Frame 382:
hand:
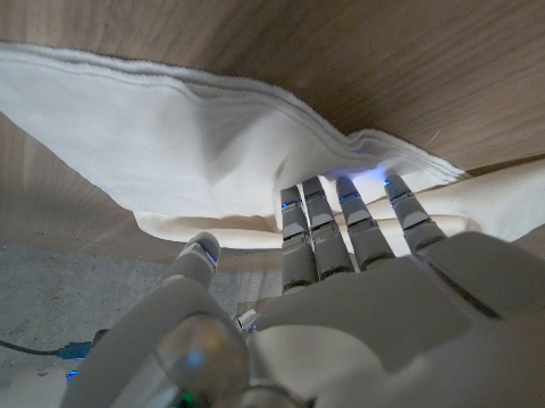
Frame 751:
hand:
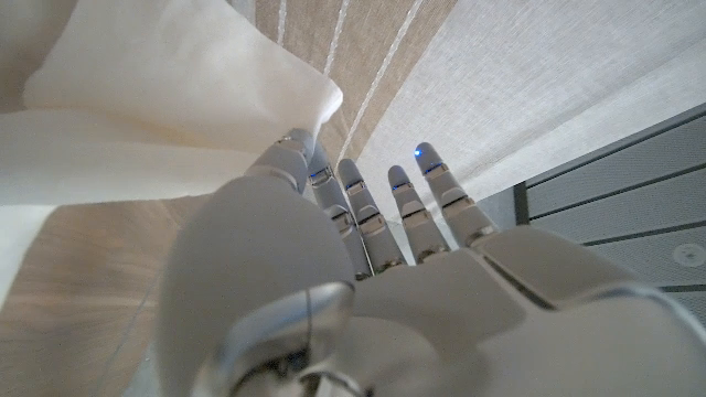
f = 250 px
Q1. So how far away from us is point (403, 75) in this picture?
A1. 518 mm from the camera.

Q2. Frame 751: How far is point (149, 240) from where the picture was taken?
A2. Close to 499 mm.

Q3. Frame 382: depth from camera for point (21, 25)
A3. Looks like 115 mm.

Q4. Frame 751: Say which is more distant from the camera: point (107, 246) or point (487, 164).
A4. It would be point (487, 164).

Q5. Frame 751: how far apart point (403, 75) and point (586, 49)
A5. Roughly 297 mm.

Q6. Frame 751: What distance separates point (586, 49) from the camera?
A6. Roughly 401 mm.

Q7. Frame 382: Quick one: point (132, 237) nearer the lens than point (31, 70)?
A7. nope

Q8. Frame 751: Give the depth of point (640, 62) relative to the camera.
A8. Roughly 399 mm.

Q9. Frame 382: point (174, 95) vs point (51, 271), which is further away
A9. That's point (51, 271).

